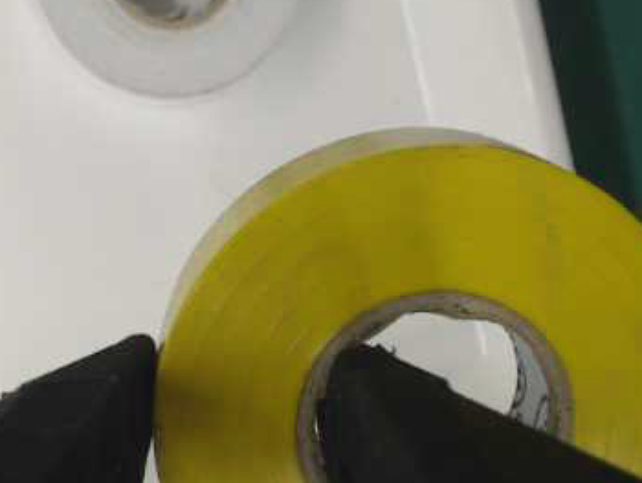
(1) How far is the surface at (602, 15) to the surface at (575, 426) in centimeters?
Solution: 25.8
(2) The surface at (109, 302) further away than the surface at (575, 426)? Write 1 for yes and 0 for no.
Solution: 1
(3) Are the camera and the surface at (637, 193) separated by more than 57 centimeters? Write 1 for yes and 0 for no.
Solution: 0
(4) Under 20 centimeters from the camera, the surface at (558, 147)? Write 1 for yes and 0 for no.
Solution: 0
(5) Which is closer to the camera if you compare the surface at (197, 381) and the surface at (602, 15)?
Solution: surface at (197, 381)
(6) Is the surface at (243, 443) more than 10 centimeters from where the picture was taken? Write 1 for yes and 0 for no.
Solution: 1
